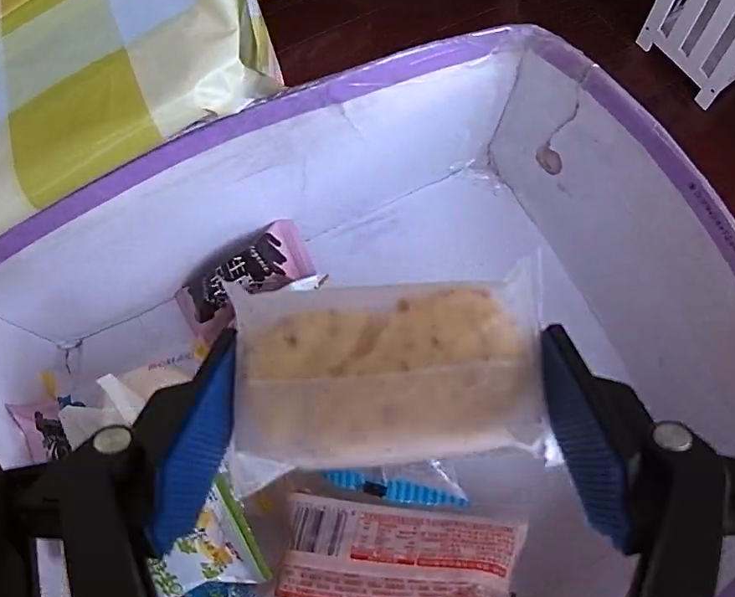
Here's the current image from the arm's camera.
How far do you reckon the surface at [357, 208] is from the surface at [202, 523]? 18.2 cm
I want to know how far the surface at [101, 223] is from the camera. 19.4 cm
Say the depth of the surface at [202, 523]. 19.1 cm
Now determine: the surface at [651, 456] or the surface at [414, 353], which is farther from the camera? the surface at [414, 353]
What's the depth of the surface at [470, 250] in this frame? 28.6 cm
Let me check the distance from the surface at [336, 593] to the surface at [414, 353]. 13.3 cm
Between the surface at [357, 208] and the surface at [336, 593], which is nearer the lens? the surface at [336, 593]
